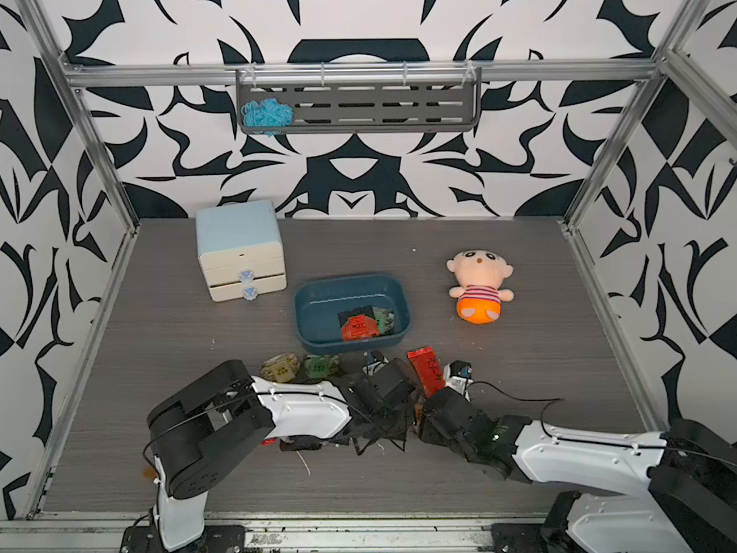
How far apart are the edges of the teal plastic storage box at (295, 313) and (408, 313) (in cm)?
24.8
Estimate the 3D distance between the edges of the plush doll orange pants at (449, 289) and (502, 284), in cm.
11.7
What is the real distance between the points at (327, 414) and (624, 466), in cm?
33.4
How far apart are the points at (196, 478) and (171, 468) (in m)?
0.032
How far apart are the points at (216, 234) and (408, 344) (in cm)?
46.7
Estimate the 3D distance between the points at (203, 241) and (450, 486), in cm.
66.2
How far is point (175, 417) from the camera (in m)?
0.494
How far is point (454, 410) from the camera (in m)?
0.677
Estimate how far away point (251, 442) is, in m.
0.469
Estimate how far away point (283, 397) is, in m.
0.540
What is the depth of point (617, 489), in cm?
51.5
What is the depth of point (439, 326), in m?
1.027
